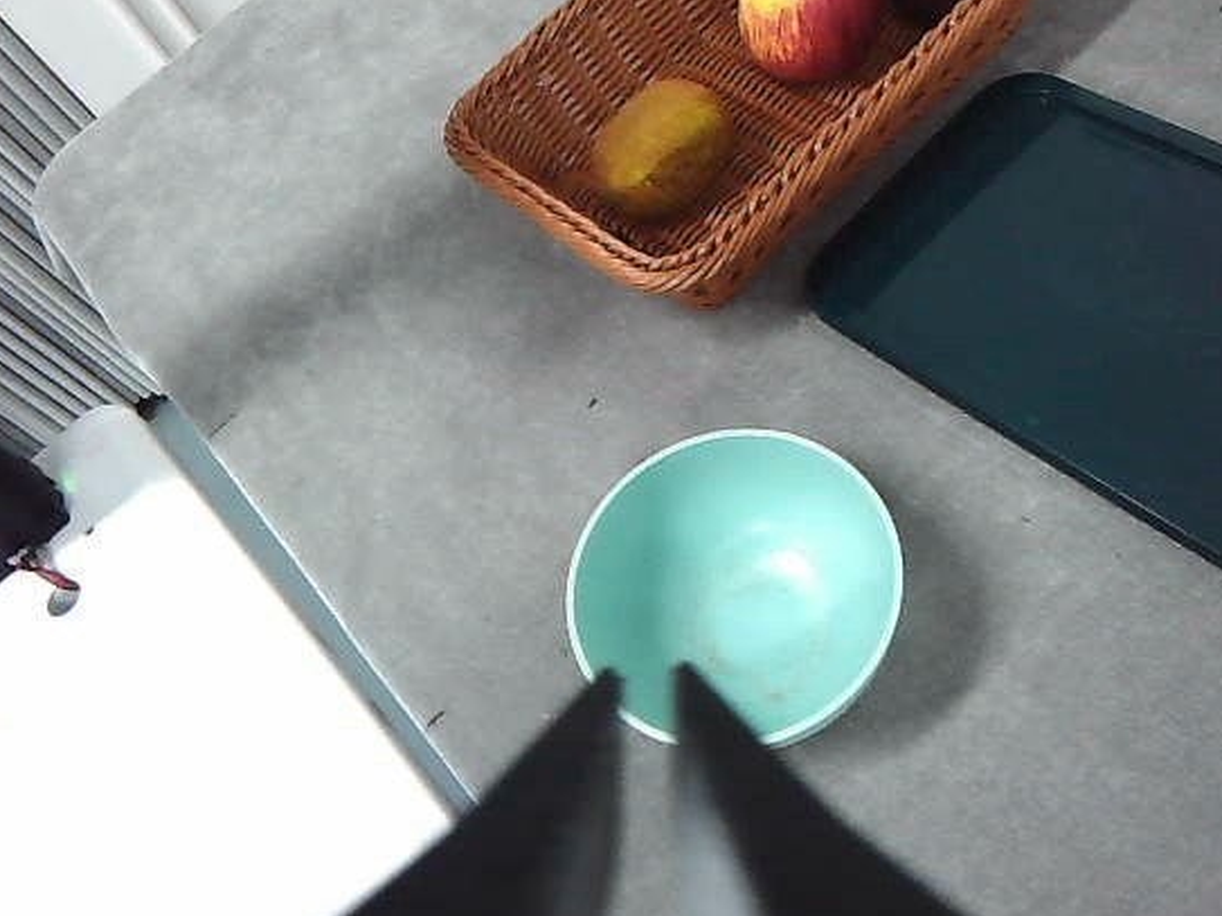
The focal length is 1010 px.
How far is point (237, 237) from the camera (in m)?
0.618
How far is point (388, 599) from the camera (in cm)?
45.9
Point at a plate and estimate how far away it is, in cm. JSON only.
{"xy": [1124, 302], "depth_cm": 41.6}
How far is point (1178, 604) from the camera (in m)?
0.359
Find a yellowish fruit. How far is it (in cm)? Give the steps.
Pixel: (660, 145)
Edges: (609, 205), (719, 95)
Span in the image = sqrt((719 - 609)^2 + (205 - 95)^2) = 156 px
Physical span: about 7.2 cm
Depth = focal length * physical span / span in the image = 1010 * 7.2 / 156 = 46.6 cm
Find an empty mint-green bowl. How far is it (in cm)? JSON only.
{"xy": [734, 584], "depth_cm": 41.1}
